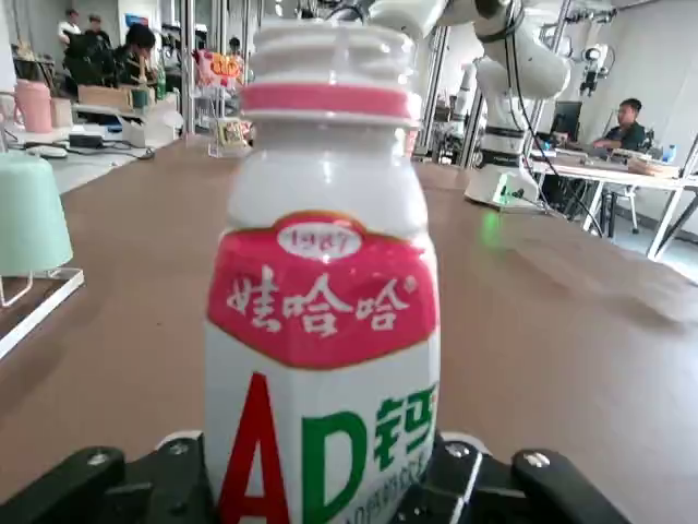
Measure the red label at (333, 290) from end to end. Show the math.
True span ≈ 4.6 cm
Endpoints: (211, 290), (433, 290)
Span in pixels = 433 − 211 = 222 px
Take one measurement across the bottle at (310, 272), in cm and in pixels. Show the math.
True span ≈ 4.6 cm
Endpoints: (214, 272), (435, 272)
Span in pixels = 435 − 214 = 221 px
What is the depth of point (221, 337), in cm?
8.4
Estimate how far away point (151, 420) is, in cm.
31.1
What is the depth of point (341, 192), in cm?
8.1
